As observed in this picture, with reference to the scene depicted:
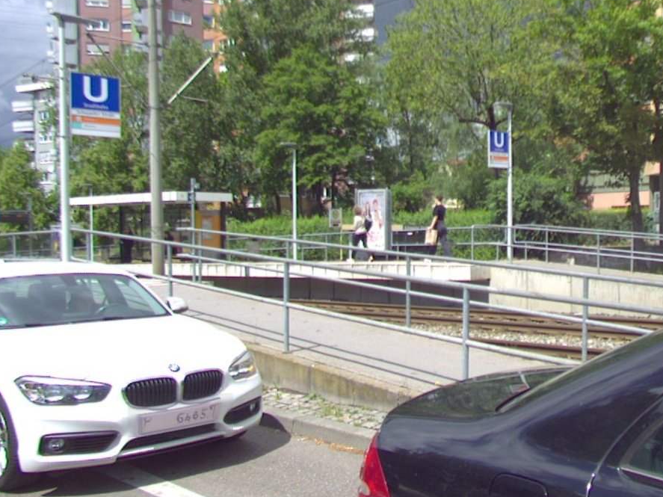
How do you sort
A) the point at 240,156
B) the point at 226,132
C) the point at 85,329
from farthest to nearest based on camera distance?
the point at 226,132 > the point at 240,156 > the point at 85,329

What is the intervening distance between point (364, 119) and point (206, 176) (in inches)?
566

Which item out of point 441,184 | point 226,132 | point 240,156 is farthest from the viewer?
point 226,132

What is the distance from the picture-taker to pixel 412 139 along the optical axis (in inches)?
2556

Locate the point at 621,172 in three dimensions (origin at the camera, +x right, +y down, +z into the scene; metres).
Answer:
(10.47, -2.69, 25.73)

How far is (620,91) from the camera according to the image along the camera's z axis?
79.8ft

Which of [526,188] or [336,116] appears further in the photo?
[336,116]

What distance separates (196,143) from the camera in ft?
193

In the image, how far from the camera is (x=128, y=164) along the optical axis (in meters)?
59.4

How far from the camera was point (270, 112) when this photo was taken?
5439cm

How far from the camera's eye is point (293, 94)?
172 ft

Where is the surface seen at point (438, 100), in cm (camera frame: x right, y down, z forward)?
(549, -737, 3783)

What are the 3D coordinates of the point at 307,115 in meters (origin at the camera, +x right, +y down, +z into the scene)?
(-1.43, -8.61, 50.67)

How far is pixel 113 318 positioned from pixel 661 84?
20.7 m

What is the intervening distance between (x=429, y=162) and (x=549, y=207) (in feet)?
111

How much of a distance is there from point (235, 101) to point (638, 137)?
36.3 m

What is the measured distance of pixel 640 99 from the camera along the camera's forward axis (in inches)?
966

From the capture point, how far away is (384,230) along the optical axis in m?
22.6

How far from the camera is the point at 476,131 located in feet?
153

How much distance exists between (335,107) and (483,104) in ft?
55.1

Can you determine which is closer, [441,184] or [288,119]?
[441,184]

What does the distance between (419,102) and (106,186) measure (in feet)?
94.4

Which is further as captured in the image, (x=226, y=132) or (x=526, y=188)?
(x=226, y=132)
